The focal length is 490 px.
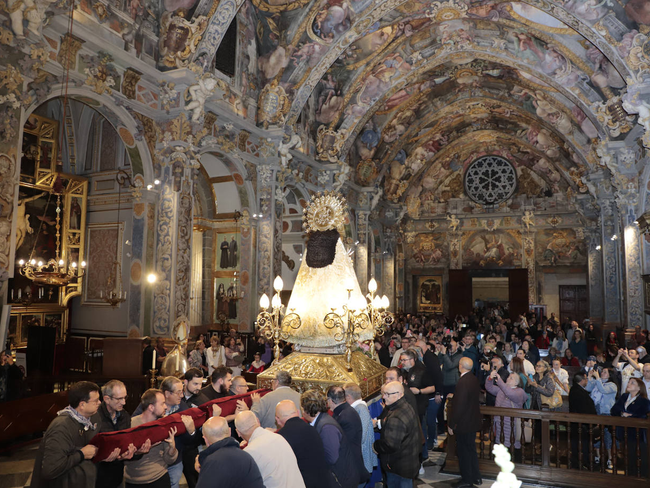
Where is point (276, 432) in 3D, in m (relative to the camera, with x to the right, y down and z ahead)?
(-0.36, 1.41, 3.64)

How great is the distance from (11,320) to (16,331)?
0.29m

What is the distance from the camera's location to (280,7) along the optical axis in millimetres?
12904

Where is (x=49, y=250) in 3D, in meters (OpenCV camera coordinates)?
(-7.23, 0.18, 12.98)

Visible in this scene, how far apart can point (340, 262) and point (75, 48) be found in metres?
6.35

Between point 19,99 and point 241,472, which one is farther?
point 19,99

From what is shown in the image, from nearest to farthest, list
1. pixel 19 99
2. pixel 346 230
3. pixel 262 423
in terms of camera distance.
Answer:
pixel 262 423 → pixel 19 99 → pixel 346 230

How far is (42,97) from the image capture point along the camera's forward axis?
26.6ft

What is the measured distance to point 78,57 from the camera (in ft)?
29.2

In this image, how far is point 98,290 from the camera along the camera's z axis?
12.5 meters

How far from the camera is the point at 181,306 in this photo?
10423 millimetres

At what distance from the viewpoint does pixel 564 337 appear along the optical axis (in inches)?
522

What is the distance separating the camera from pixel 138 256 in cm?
1052

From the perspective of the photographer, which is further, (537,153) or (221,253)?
(537,153)

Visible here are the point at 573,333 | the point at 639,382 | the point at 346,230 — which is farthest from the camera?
the point at 346,230

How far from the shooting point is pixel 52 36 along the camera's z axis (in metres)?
8.35

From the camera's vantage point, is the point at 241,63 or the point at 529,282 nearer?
the point at 241,63

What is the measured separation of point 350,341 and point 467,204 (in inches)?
858

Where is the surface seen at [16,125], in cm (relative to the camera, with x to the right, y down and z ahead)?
(-463, -177, 743)

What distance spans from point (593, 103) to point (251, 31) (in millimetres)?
10403

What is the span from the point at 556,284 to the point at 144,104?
2183 cm

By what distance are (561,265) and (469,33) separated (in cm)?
1378

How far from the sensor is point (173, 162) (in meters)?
10.4
